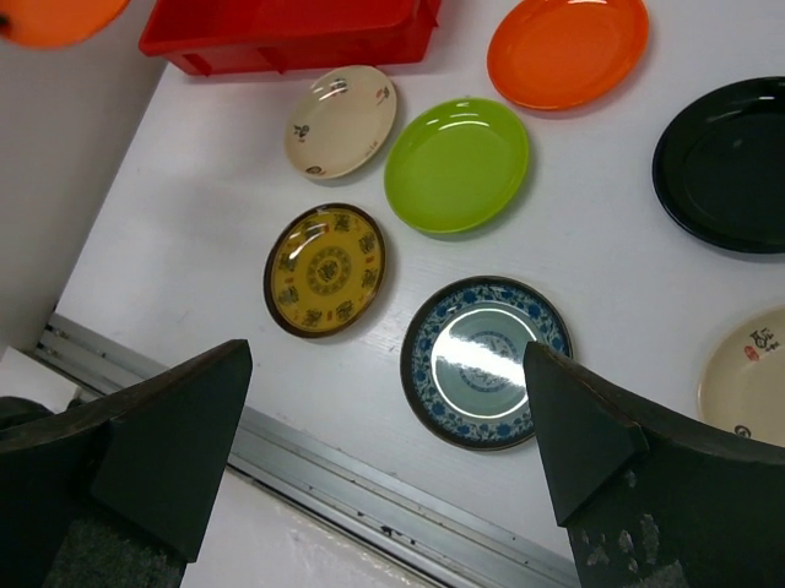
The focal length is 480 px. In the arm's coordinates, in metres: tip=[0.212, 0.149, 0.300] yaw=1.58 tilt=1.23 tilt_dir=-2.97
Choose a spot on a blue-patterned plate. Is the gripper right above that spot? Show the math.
Blue-patterned plate: pixel (467, 337)
Going straight down, the gripper lands at: (543, 414)
Offset right in the image ≈ -0.060 m
Offset up in the image ≈ 0.070 m
Image right, in the arm's axes = (cos(yaw), sin(yaw)) = (cos(1.58), sin(1.58)) = (-0.009, 1.000)
Image up, in the arm's axes = (-sin(yaw), cos(yaw)) = (-1.000, -0.009)
Move = offset right × image right + offset up × image up = -0.060 × (-0.009, 1.000) + 0.070 × (-1.000, -0.009) = (-0.069, -0.061) m
New position = tip + move = (0.212, 0.149) + (-0.069, -0.061) = (0.143, 0.088) m
Distance to move = √((-0.069)² + (-0.061)²) = 0.092 m
Lined up (within 0.02 m)? 0.092 ≥ 0.02, so no
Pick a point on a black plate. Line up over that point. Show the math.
Black plate: pixel (718, 172)
Going straight down, the gripper lands at: (543, 414)
Offset right in the image ≈ 0.155 m
Offset up in the image ≈ 0.185 m
Image right, in the arm's axes = (cos(yaw), sin(yaw)) = (cos(1.58), sin(1.58)) = (-0.009, 1.000)
Image up, in the arm's axes = (-sin(yaw), cos(yaw)) = (-1.000, -0.009)
Move = offset right × image right + offset up × image up = 0.155 × (-0.009, 1.000) + 0.185 × (-1.000, -0.009) = (-0.186, 0.153) m
New position = tip + move = (0.212, 0.149) + (-0.186, 0.153) = (0.026, 0.302) m
Distance to move = √((-0.186)² + 0.153²) = 0.241 m
Lined up to begin with (within 0.02 m)? 0.241 ≥ 0.02, so no
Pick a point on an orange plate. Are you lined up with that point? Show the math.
Orange plate: pixel (557, 52)
Going straight down, the gripper lands at: (543, 414)
Offset right in the image ≈ 0.046 m
Offset up in the image ≈ 0.348 m
Image right, in the arm's axes = (cos(yaw), sin(yaw)) = (cos(1.58), sin(1.58)) = (-0.009, 1.000)
Image up, in the arm's axes = (-sin(yaw), cos(yaw)) = (-1.000, -0.009)
Move = offset right × image right + offset up × image up = 0.046 × (-0.009, 1.000) + 0.348 × (-1.000, -0.009) = (-0.348, 0.043) m
New position = tip + move = (0.212, 0.149) + (-0.348, 0.043) = (-0.136, 0.192) m
Distance to move = √((-0.348)² + 0.043²) = 0.351 m
Lined up (within 0.02 m)? 0.351 ≥ 0.02, so no
